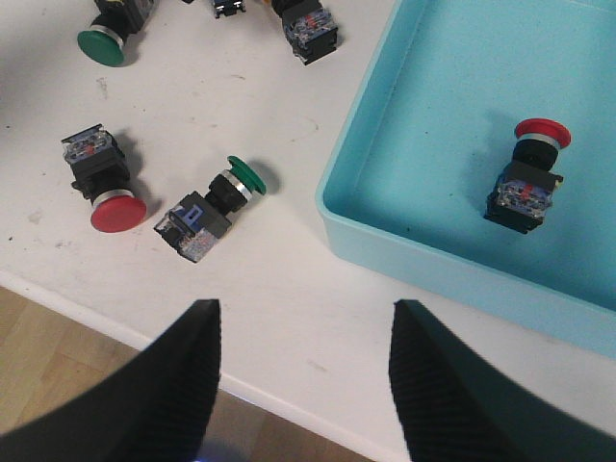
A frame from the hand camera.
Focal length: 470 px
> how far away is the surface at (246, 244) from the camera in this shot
Roughly 355 mm
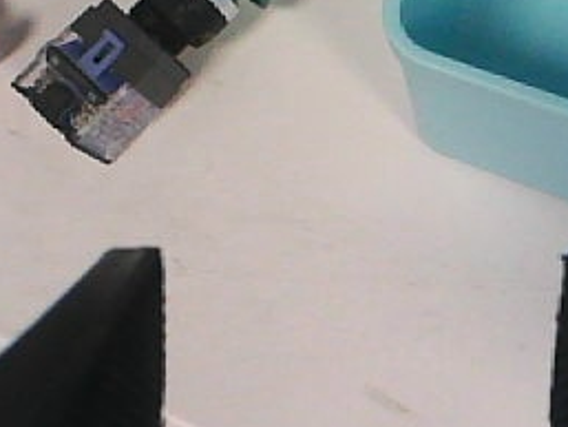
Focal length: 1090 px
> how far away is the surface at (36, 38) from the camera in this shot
Roughly 369 mm
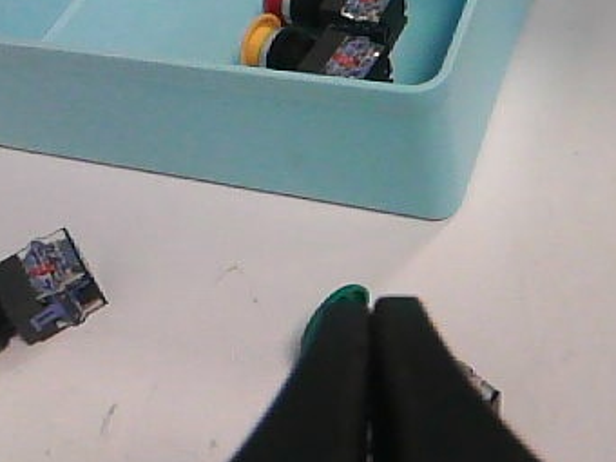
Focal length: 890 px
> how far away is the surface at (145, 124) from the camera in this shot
Roughly 425 mm
